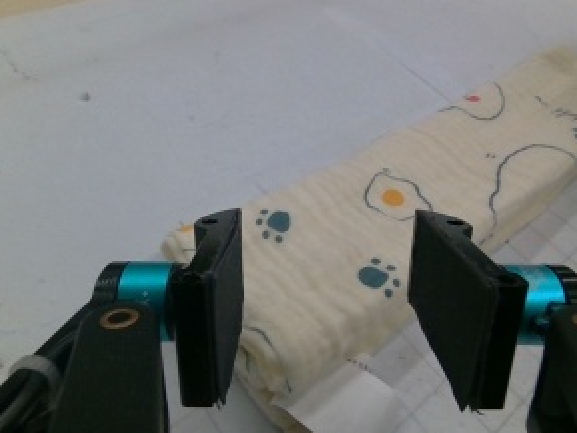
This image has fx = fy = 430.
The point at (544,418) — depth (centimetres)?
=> 6.9 centimetres
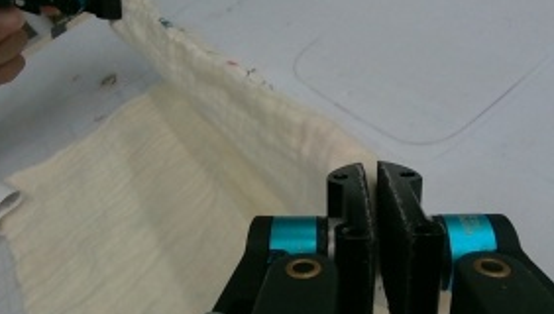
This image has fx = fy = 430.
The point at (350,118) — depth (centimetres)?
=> 24.9 centimetres
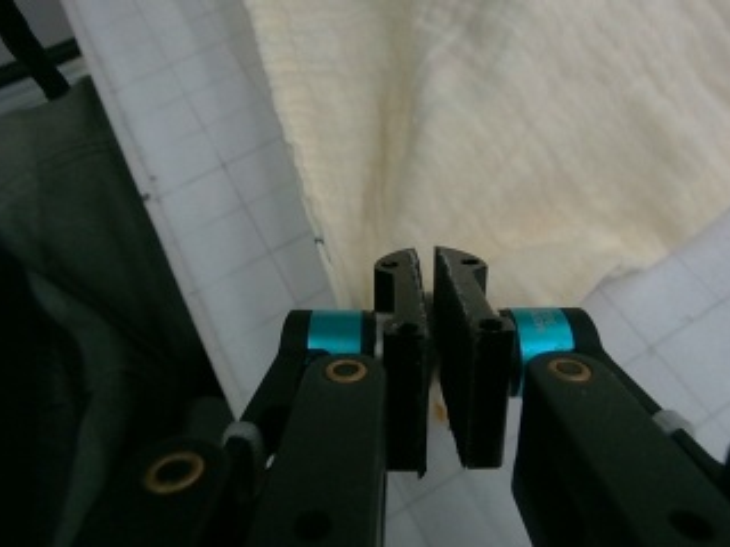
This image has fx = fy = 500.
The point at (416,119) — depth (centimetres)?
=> 15.4 centimetres
